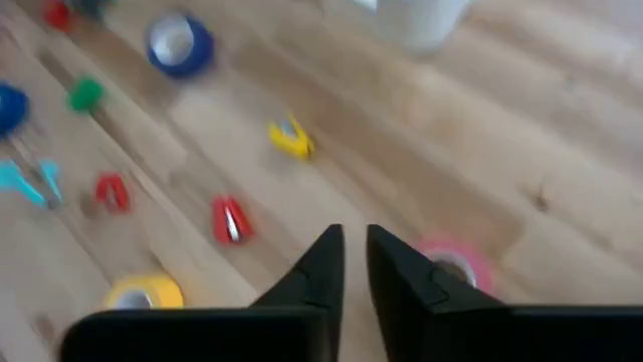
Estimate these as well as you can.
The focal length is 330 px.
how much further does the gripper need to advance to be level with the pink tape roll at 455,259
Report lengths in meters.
0.096 m.
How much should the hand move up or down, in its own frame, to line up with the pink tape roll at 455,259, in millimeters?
Down 74 mm.
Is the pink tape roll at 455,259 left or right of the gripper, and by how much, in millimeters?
Right 78 mm.
